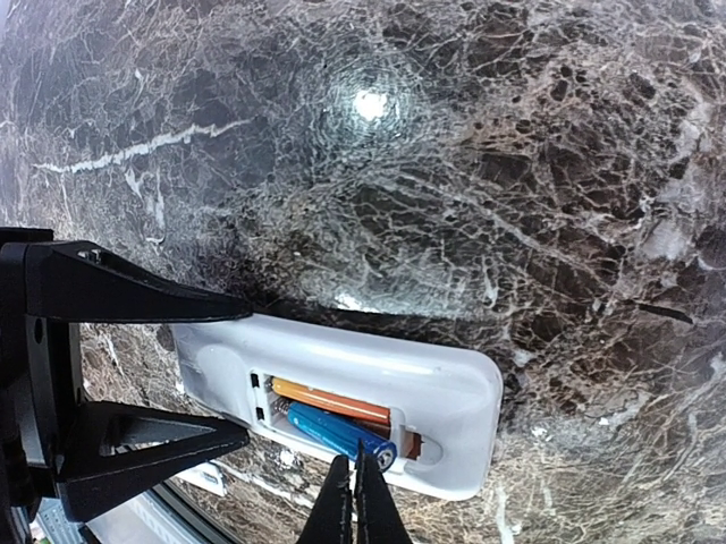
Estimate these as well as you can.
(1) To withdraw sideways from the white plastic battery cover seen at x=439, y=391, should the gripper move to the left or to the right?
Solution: Left.
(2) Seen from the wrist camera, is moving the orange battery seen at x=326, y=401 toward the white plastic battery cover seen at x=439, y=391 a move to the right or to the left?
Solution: Right.
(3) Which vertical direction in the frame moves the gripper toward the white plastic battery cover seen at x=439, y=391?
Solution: Up.
